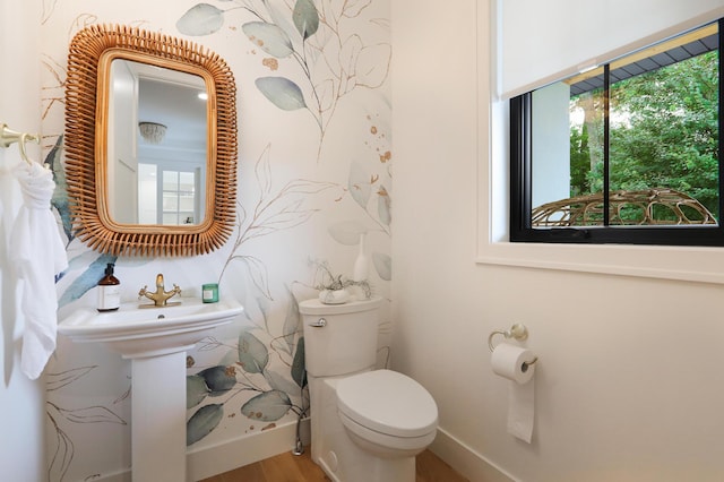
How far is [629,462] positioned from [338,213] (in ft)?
4.96

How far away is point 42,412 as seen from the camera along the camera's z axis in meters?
1.25

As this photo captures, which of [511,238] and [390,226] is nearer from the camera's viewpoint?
[511,238]

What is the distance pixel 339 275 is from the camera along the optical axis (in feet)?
6.24

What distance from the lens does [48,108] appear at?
1.29 metres

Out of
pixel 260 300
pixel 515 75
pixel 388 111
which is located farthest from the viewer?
pixel 388 111

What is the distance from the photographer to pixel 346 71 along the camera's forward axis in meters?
1.91

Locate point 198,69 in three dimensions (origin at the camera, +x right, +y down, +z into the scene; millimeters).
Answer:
(-713, -748, 1508)

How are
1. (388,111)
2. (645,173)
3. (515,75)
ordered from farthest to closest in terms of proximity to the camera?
(388,111) > (515,75) > (645,173)

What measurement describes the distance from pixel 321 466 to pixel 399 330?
30.7 inches

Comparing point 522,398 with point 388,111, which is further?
point 388,111

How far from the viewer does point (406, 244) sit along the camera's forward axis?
77.2 inches

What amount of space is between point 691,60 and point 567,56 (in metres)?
0.35

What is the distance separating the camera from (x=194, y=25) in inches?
60.2

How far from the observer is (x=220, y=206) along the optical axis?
1543 mm

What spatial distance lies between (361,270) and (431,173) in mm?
620

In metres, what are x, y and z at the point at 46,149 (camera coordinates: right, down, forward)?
(-1.18, -0.34, 1.30)

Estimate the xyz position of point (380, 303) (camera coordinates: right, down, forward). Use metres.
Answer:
(0.10, 0.34, 1.87)

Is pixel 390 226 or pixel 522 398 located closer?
pixel 522 398

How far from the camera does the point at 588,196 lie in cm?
131

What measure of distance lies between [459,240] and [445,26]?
41.0 inches

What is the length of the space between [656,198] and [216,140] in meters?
1.68

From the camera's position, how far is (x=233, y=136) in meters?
1.57
